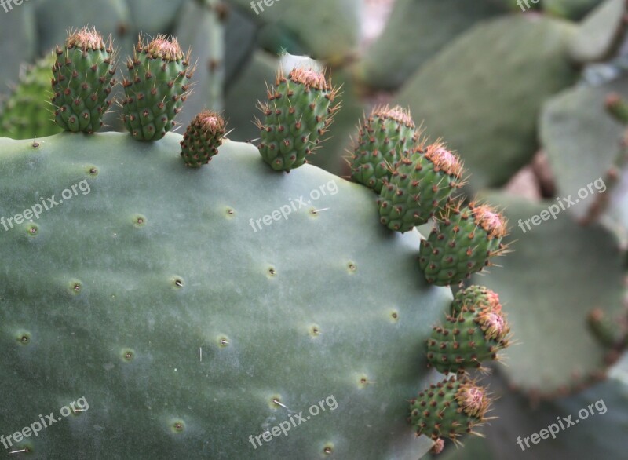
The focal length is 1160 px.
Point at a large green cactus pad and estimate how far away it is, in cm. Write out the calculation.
Location: (492, 93)
Edges: (450, 146), (549, 19)
Apparent span = √((549 - 450)² + (146 - 19)²) = 161 px
Actual span ≈ 14.0 cm
Distance = focal length · actual span / apparent span = 1160 · 14.0 / 161 = 100.9 cm
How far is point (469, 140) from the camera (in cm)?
100.2
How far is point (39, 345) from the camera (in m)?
0.58
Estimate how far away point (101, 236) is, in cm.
59.1
